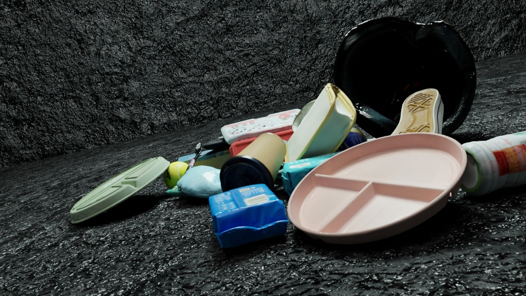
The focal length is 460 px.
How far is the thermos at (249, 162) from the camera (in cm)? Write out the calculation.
Opposite edges: (223, 163), (282, 163)
True size parallel to the image plane ≈ 9.9 cm
Size in pixels = 282 − 223 = 59 px
Depth = focal length × true size ÷ size in pixels = 460 × 9.9 ÷ 59 = 77.2 cm
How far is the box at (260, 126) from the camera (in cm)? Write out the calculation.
Opposite edges: (221, 134), (300, 110)
True size parallel to the image plane ≈ 18.4 cm
Size in pixels = √((300 − 221)² + (134 − 110)²) = 83 px
Depth = focal length × true size ÷ size in pixels = 460 × 18.4 ÷ 83 = 102.0 cm
